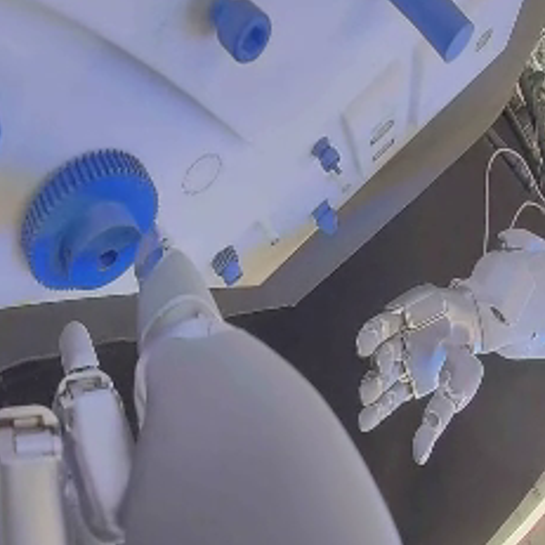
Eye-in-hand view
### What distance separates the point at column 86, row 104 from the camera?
About 0.089 m from the camera.

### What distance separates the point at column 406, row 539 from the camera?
About 0.922 m from the camera.

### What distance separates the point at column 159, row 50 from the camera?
About 0.085 m from the camera.

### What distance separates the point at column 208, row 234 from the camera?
About 0.223 m from the camera.

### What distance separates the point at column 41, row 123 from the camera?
About 0.080 m from the camera.

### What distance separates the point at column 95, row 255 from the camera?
About 0.110 m from the camera.

